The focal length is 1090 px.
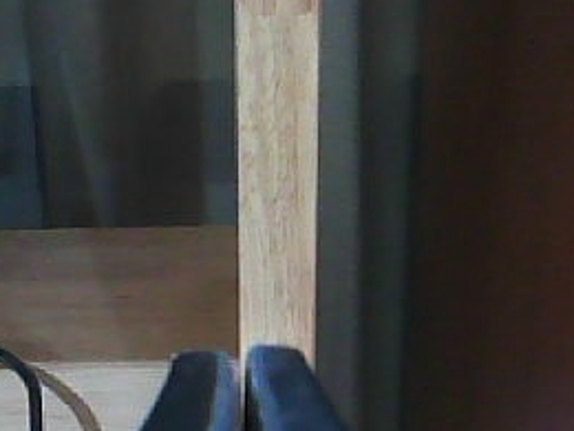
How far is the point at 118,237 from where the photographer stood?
56.3 centimetres

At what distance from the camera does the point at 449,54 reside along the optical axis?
2.177ft

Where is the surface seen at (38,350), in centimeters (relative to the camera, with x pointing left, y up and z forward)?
(10.5, -5.7, 46.3)

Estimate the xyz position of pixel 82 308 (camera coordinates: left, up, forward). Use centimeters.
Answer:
(9.3, -4.2, 49.5)

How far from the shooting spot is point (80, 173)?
0.627 metres

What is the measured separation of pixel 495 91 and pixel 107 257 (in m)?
0.224

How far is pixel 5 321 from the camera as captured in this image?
48.2cm

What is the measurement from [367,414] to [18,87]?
36.6 cm

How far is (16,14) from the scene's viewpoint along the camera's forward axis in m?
0.586

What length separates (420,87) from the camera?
28.16 inches

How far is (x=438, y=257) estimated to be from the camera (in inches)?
28.72

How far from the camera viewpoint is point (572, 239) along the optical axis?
496mm

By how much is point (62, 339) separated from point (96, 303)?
0.103ft

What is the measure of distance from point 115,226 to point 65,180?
41mm

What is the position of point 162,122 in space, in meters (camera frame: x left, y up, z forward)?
(0.072, 0.053, 0.622)

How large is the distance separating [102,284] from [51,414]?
10.0 cm

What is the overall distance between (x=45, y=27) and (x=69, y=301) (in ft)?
0.570

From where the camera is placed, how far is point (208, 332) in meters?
0.484
